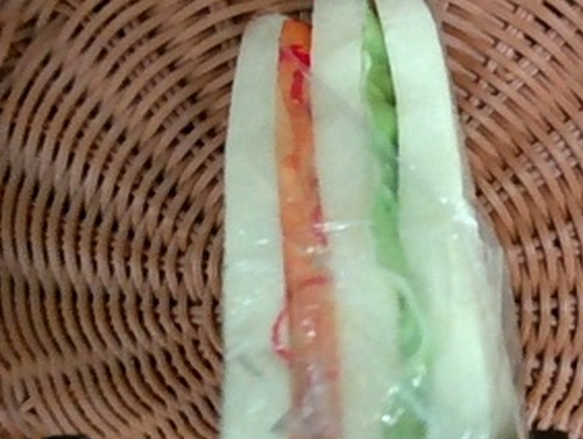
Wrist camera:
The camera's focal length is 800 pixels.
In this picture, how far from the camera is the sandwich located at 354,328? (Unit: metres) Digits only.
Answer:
0.144
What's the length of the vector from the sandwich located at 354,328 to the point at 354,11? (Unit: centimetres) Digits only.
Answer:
7.1
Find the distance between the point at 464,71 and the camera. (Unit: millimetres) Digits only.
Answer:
200
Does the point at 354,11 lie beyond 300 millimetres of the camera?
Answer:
no
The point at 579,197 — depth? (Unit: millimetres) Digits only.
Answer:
204
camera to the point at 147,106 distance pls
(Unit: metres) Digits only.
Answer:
0.221
